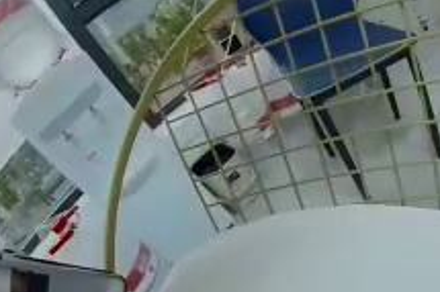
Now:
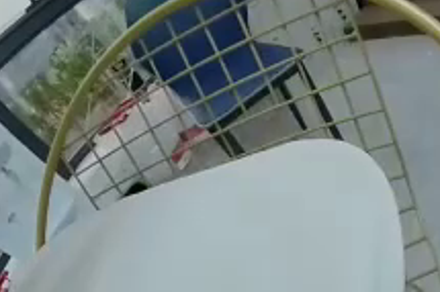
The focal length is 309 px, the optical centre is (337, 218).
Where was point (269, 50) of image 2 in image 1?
[375, 29]
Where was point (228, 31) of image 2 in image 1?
[336, 1]
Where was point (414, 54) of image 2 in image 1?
out of view
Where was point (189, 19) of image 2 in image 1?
out of view
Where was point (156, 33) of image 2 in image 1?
out of view
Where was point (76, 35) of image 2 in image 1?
out of view
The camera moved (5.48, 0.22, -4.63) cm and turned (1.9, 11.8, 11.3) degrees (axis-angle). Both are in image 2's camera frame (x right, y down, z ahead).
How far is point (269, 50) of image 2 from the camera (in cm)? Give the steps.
Same point in image 1: (375, 29)
Lens distortion: too large to triangulate
Depth by eye ≈ 95.7 cm
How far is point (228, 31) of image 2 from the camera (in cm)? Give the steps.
Same point in image 1: (336, 1)
Lens distortion: too large to triangulate
Depth by eye ≈ 97.9 cm
